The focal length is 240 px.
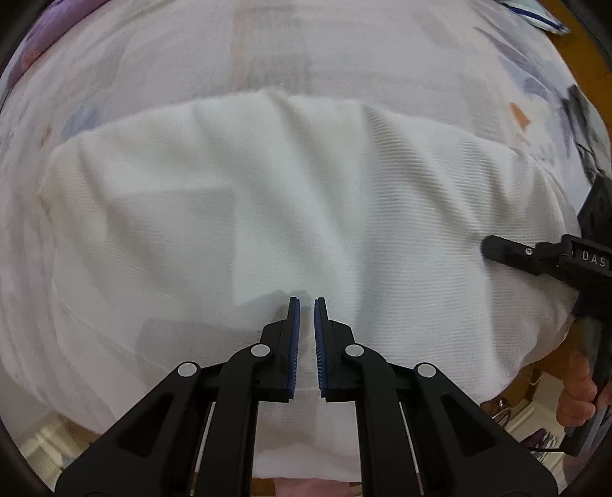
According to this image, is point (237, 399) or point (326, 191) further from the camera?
point (326, 191)

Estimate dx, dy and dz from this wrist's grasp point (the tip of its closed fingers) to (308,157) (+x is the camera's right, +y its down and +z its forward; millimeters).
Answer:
(2, -87, 2)

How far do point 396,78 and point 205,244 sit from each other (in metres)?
0.193

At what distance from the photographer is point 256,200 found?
0.130 meters

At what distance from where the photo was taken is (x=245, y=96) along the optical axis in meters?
0.136

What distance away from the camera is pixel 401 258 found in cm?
12.8

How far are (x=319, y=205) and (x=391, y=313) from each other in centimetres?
7.6

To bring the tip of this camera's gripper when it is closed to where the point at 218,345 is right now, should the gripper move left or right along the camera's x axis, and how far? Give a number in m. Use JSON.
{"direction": "left", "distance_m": 0.054}

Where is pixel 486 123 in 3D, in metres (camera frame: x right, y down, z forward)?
(0.171, -0.114, 0.145)

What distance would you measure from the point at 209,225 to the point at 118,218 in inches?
3.05

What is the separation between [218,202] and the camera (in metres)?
0.129

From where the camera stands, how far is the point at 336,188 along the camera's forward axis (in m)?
0.132

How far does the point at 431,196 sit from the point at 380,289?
68mm

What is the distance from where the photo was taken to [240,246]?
0.127 m

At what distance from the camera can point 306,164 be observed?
13.2cm

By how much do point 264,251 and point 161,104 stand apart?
15.1 centimetres

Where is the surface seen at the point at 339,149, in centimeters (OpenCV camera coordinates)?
(2.1, -5.9, 13.4)

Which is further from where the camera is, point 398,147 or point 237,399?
point 398,147

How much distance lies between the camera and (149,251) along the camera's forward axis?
0.126m

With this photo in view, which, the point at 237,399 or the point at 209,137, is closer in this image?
the point at 237,399

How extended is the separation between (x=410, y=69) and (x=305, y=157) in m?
0.140

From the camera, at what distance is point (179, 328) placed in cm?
12.5

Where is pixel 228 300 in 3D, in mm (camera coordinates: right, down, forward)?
(-45, 33, 127)

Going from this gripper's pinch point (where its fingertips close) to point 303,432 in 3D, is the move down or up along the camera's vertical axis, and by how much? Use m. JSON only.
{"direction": "down", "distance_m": 0.098}

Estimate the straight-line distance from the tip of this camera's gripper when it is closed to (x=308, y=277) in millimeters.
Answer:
16
